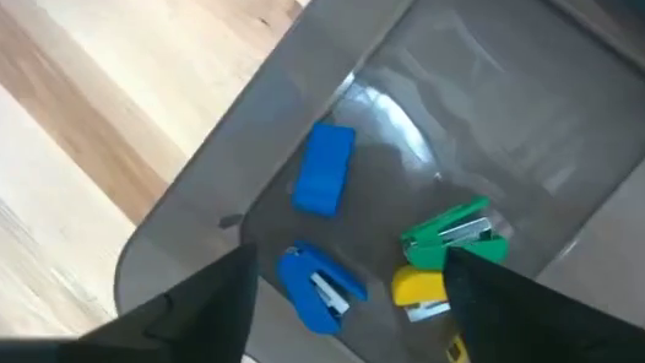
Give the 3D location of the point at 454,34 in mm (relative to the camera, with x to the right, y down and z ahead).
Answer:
(58, -64, 177)

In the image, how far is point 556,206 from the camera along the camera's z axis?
175 millimetres

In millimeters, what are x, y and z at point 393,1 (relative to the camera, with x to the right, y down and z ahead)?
(31, -80, 180)

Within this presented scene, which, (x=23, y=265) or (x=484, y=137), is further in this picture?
(x=23, y=265)

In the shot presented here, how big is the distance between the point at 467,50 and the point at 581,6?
49mm

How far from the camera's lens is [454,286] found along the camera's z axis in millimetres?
99

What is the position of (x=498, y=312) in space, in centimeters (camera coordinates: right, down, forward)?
(3.5, 2.6, 8.0)

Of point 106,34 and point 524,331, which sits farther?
point 106,34

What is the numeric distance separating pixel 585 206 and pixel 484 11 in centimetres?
9.5

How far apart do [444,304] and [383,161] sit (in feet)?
0.218

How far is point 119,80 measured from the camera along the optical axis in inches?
7.61

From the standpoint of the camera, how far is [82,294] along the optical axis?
7.85 inches

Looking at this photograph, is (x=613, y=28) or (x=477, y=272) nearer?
(x=477, y=272)

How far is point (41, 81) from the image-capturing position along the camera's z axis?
0.647ft

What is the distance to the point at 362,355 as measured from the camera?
187 mm

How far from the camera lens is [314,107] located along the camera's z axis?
185 mm

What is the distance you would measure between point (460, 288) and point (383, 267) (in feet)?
0.292

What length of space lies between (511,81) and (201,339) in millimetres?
165

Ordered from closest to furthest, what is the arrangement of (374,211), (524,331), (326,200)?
(524,331), (326,200), (374,211)

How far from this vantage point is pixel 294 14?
18.4 centimetres

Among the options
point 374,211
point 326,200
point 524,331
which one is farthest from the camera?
point 374,211

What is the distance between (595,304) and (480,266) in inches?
4.93

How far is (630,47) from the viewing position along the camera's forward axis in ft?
0.551
